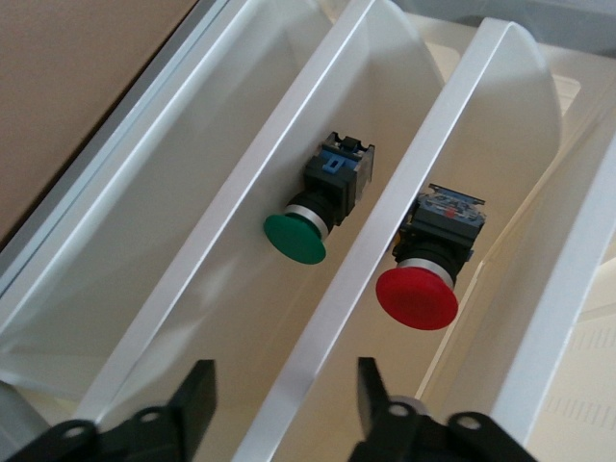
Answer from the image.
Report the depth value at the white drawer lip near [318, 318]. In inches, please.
5.5 in
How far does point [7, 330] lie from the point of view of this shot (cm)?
17.1 cm
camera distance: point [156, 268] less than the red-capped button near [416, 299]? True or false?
False
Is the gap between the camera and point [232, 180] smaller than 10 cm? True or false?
False
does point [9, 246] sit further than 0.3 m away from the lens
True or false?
False
